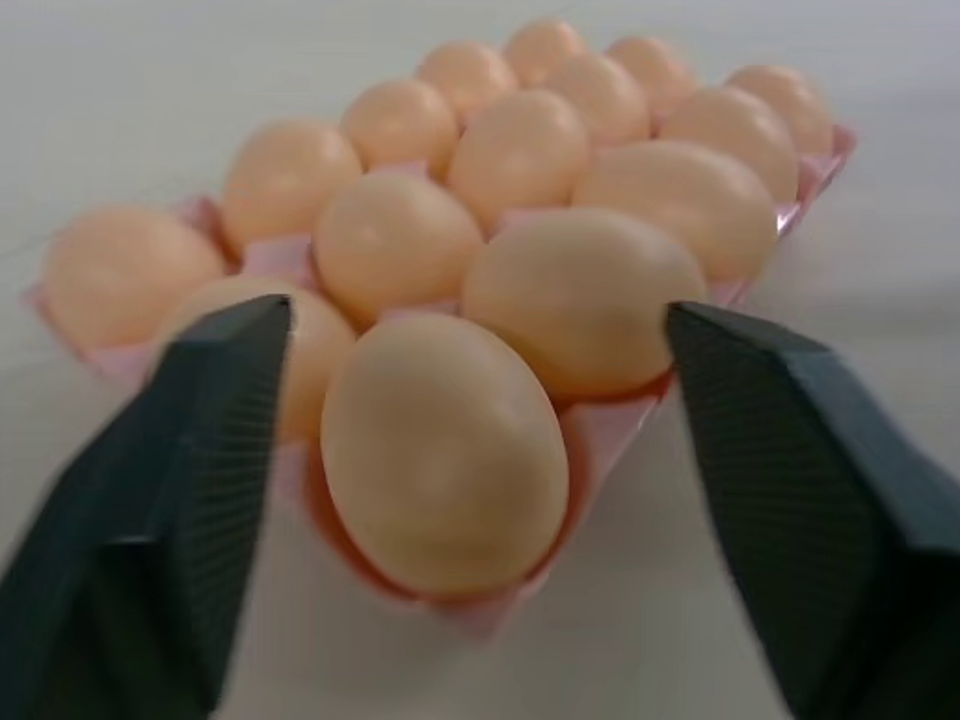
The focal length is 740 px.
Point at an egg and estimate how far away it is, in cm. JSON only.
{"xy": [443, 451], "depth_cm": 10.5}
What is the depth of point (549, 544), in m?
0.115
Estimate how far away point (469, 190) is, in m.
0.187
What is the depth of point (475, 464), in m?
0.104
